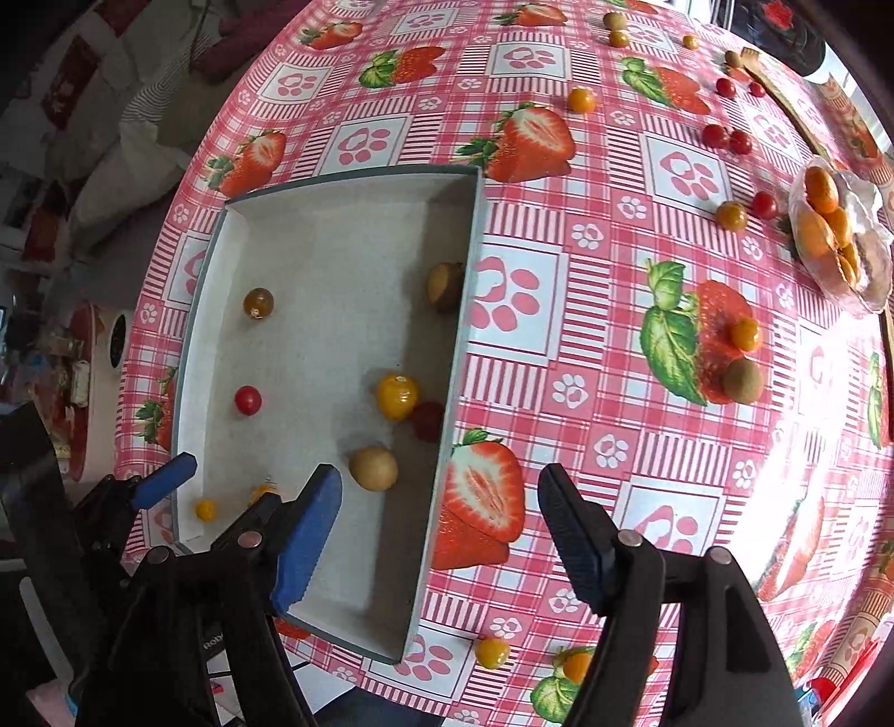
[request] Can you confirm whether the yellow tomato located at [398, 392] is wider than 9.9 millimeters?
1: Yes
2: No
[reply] 1
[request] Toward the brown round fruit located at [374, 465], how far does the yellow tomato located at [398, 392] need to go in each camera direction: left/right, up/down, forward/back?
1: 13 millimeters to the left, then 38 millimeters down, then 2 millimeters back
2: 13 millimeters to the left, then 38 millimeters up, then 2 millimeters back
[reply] 1
